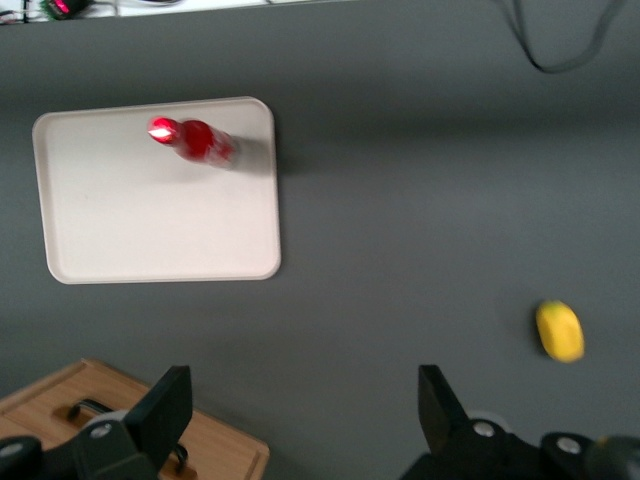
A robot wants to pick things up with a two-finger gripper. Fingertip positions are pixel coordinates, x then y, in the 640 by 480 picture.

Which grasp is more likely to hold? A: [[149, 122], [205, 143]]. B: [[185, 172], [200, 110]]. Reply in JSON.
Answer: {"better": "A", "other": "slips"}

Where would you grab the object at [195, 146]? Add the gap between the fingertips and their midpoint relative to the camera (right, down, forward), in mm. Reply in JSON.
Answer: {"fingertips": [[176, 168], [187, 105]], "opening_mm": 71, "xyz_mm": [-159, -115, 427]}

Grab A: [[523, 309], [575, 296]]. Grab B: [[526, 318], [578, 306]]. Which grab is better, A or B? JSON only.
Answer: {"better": "B", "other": "slips"}

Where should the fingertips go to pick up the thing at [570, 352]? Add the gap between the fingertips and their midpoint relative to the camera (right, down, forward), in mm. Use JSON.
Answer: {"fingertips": [[525, 332], [583, 319]], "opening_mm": 81, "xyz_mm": [327, 122, 544]}

